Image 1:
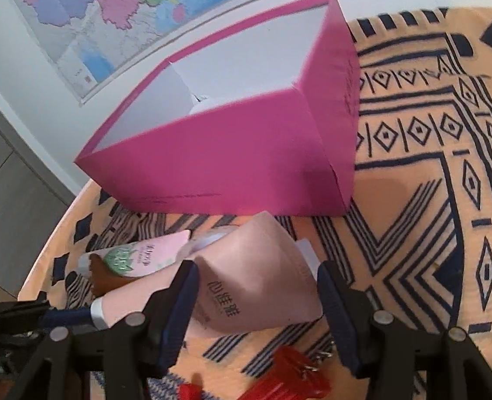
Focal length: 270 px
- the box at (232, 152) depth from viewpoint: 17 cm.
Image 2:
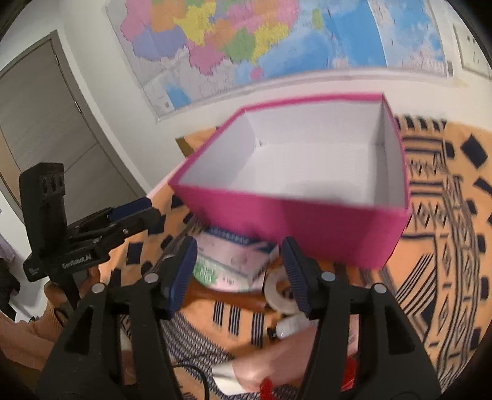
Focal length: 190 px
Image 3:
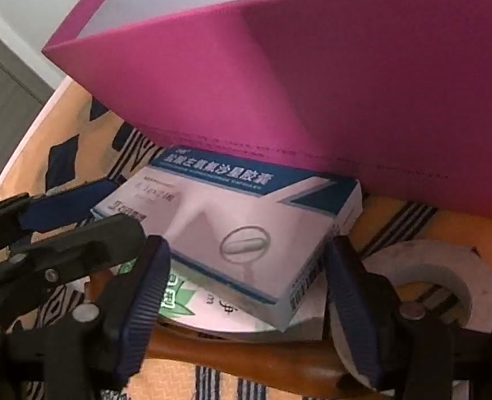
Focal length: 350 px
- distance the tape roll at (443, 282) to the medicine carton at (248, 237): 8 cm.
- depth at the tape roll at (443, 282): 11 cm.
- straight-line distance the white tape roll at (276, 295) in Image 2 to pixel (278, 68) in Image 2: 39 cm.
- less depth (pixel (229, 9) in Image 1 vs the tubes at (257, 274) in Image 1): The tubes at (257, 274) in Image 1.
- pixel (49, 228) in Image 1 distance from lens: 118 cm.
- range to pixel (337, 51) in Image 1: 18 cm.
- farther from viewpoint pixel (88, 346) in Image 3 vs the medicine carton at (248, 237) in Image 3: The medicine carton at (248, 237) in Image 3.
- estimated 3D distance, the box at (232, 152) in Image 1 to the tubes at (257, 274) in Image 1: 8 cm.
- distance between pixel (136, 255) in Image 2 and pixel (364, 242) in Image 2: 38 cm.
